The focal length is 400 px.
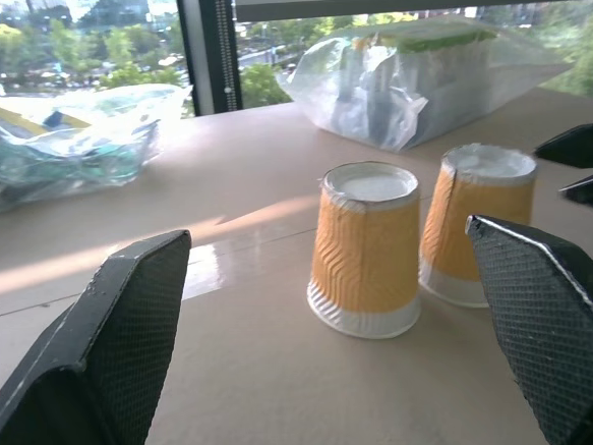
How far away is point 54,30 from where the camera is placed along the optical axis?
36.01 inches

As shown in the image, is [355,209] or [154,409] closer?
[154,409]

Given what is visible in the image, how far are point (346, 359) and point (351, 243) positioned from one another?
0.215 feet

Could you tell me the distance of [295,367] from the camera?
0.734ft

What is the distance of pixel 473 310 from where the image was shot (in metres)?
0.26

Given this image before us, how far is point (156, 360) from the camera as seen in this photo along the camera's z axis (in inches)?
3.03

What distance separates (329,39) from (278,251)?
1.112 ft

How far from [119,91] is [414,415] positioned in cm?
48.9

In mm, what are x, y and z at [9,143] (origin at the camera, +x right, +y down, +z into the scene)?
(-266, -74, 366)

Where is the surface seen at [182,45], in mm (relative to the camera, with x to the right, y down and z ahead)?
(-289, -451, 1008)

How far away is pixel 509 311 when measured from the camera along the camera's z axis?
0.278 ft

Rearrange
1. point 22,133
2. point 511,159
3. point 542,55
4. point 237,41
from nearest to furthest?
1. point 511,159
2. point 22,133
3. point 542,55
4. point 237,41

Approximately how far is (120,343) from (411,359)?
0.630ft

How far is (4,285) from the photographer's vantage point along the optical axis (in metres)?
0.30

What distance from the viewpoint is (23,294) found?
289mm

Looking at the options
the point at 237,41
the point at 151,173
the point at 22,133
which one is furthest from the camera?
the point at 237,41

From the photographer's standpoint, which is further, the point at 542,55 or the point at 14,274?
the point at 542,55

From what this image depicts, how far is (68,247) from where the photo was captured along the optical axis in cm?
34.4

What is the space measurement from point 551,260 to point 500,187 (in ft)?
0.58

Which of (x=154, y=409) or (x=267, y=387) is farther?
(x=267, y=387)

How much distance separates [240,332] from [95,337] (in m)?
0.19

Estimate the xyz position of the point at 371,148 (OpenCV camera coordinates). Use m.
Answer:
(0.099, -0.098, 0.528)

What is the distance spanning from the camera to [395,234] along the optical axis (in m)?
0.22
